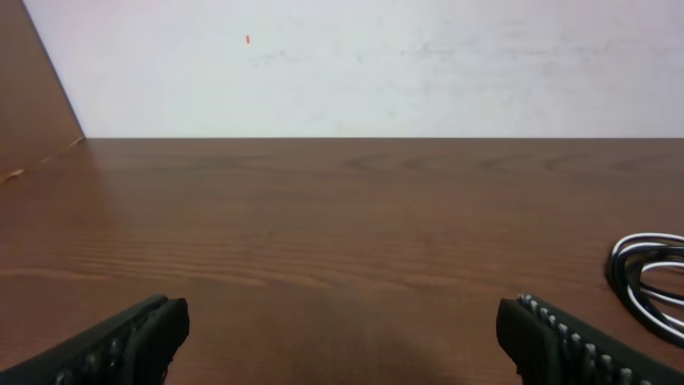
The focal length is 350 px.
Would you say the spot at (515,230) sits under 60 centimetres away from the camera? Yes
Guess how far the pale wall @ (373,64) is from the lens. Around 55.3 centimetres
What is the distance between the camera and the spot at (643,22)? Around 49.7 centimetres
